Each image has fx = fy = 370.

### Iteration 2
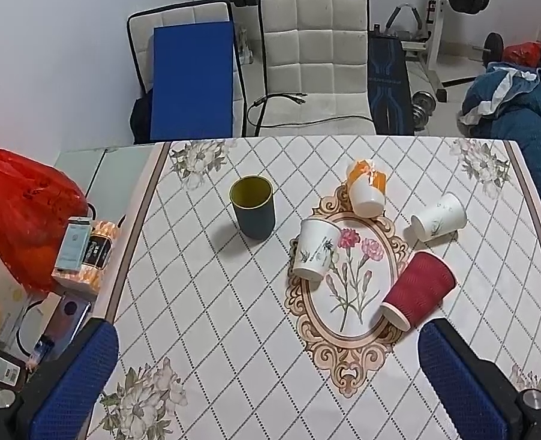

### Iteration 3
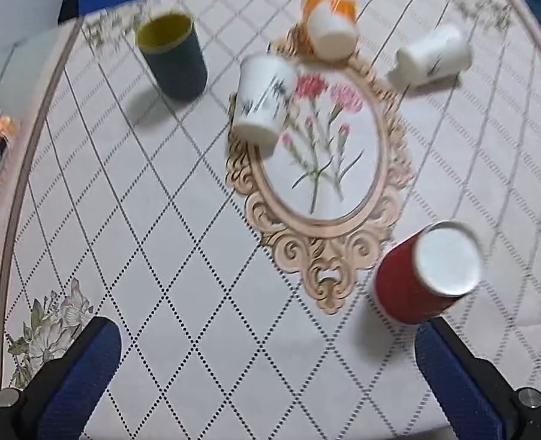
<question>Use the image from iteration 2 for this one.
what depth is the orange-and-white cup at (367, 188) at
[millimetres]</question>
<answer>639 millimeters</answer>
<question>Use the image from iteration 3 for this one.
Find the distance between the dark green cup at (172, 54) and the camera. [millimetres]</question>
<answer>374 millimeters</answer>
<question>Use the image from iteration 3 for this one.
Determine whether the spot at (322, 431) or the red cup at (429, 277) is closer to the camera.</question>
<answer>the red cup at (429, 277)</answer>
